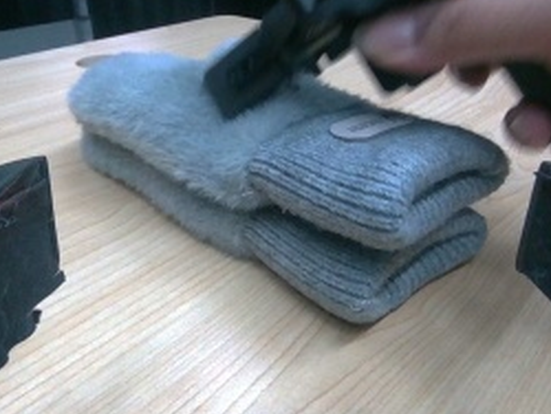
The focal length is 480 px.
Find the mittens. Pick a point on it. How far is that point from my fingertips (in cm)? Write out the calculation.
Where the fingertips would meet: pixel (286, 188), depth ≈ 11.2 cm
Mittens: pixel (217, 131), depth ≈ 19.9 cm
Ahead = object depth - fingertip depth = 19.9 - 11.2 = 8.7 cm
Right of the fingertips ≈ -2.0 cm
Down from the fingertips ≈ -1.9 cm
Distance = √(ahead² + right² + down²) = √(8.7² + (-2.0)² + (-1.9)²) = 9.1 cm
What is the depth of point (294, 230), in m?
0.182
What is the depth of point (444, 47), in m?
0.144
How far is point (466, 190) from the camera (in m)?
0.171
